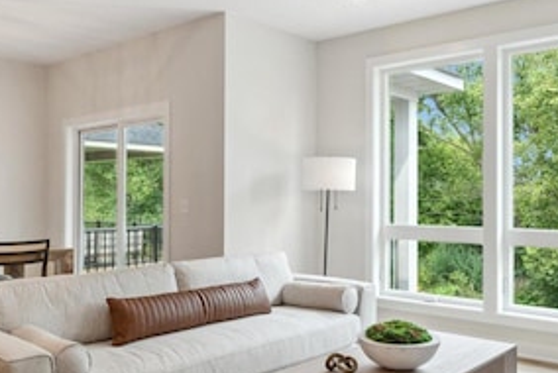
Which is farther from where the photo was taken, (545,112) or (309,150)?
(309,150)

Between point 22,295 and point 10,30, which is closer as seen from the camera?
point 22,295

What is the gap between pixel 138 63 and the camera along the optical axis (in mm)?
5580

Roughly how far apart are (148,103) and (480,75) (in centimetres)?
292

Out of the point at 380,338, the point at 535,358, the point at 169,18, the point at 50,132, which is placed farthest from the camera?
the point at 50,132

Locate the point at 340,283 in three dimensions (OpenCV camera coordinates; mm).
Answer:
(441, 690, 4085)

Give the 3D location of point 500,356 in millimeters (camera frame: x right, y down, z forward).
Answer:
(1060, 815, 2731)

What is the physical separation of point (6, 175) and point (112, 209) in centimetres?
131

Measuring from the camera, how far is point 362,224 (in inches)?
203

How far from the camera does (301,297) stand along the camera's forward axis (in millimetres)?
4057

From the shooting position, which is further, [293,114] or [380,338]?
[293,114]

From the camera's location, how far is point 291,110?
5.30 metres

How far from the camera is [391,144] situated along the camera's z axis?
17.0 feet

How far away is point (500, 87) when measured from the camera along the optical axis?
4.43 m

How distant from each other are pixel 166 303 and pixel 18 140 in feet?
13.3

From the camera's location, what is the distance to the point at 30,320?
2.89 meters

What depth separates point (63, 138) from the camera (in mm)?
6444

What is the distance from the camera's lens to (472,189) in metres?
4.62

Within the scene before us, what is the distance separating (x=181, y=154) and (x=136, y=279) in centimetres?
183

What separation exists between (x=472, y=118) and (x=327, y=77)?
1.47 meters

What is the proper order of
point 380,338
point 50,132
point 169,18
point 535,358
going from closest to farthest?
point 380,338, point 535,358, point 169,18, point 50,132

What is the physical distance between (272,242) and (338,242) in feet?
2.17

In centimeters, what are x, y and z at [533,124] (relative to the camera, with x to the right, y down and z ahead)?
(192, -46, 435)
